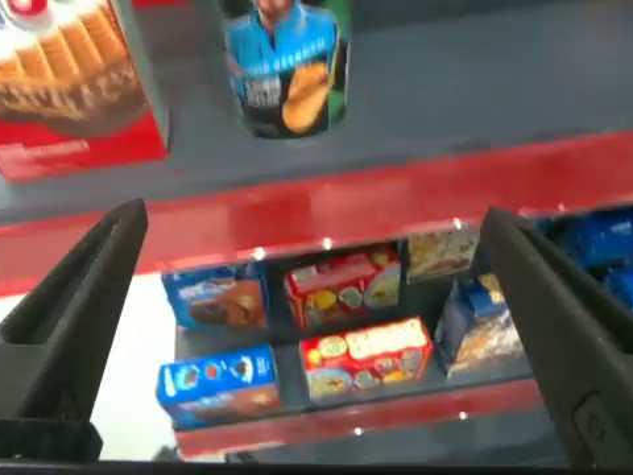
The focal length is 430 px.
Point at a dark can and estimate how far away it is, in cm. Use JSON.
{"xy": [286, 34], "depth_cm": 19.7}
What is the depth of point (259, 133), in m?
0.242
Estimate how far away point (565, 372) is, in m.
0.088
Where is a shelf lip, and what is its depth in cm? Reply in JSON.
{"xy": [579, 173], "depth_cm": 23.8}
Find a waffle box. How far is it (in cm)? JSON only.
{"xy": [40, 90], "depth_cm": 20.5}
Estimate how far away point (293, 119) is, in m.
0.231
